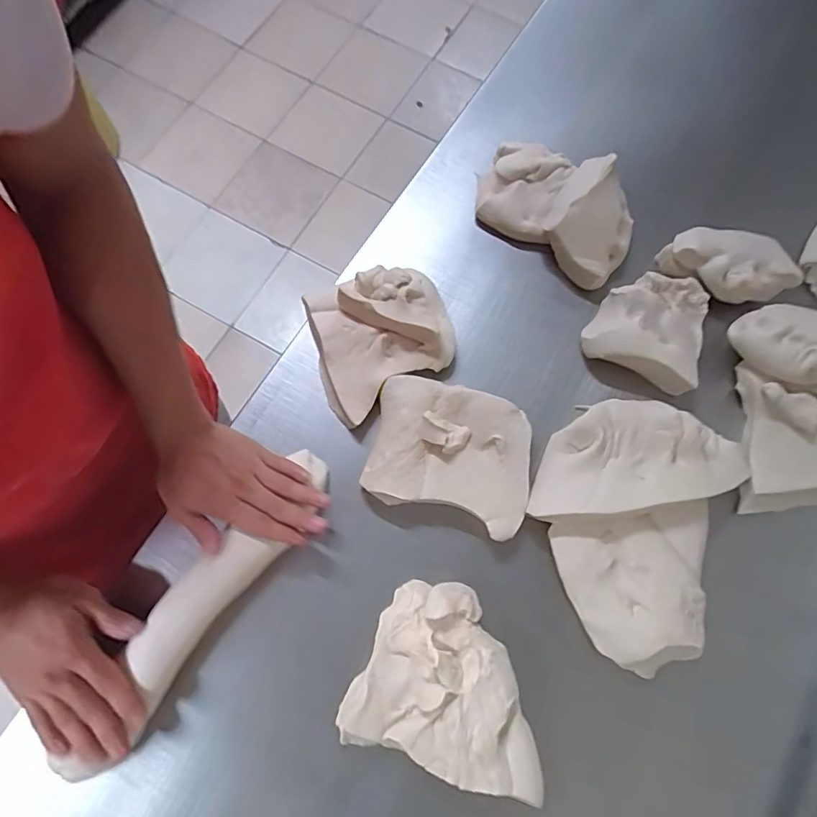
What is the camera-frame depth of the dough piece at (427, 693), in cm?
44.8
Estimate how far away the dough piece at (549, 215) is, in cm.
59.6
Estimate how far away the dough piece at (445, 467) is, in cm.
51.3
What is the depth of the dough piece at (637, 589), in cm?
47.4
